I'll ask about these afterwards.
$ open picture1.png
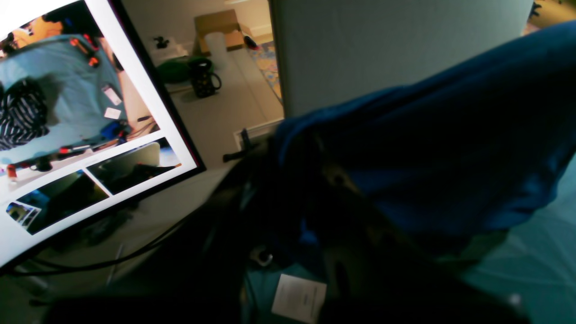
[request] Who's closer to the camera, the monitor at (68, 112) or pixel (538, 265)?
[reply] the monitor at (68, 112)
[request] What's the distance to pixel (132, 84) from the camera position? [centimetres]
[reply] 31.7 centimetres
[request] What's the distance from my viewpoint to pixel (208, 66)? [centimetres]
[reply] 93.6 centimetres
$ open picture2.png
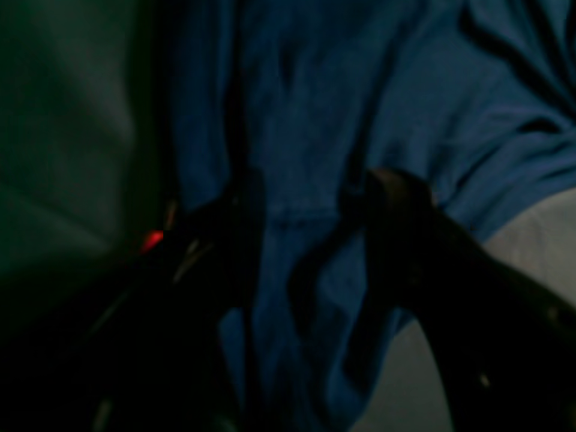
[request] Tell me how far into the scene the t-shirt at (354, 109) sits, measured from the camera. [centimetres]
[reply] 16.7 centimetres
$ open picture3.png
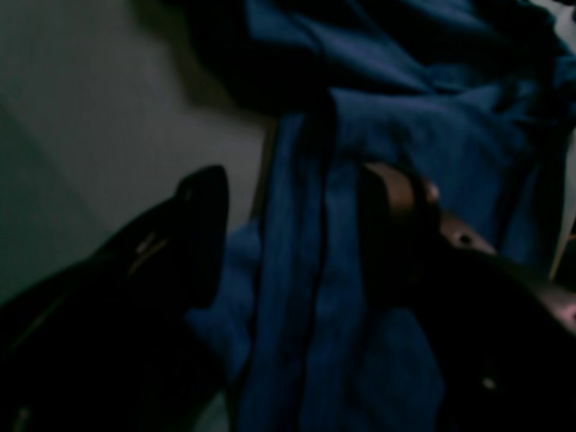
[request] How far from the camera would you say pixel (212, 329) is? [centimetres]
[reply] 13.6 centimetres
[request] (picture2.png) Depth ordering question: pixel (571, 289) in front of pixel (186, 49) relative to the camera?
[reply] no
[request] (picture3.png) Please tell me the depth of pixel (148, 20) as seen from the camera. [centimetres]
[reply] 15.4 centimetres
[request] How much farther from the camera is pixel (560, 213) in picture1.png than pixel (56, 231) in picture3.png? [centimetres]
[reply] 38.4 centimetres
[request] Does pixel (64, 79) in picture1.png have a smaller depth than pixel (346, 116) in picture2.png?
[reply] no
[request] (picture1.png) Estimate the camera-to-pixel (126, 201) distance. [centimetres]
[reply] 40.1 centimetres
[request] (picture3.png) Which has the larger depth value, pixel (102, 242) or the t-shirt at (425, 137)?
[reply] the t-shirt at (425, 137)
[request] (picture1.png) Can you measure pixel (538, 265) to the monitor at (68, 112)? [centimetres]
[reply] 79.4 centimetres
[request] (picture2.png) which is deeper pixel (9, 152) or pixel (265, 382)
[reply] pixel (265, 382)
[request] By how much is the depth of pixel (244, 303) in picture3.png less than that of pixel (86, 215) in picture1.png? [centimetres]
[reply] 23.3 centimetres
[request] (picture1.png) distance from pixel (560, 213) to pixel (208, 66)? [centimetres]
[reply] 110.2 centimetres
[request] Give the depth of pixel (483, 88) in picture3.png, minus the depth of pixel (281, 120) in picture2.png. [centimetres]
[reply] 10.2 centimetres
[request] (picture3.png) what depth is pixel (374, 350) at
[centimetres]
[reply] 16.4 centimetres
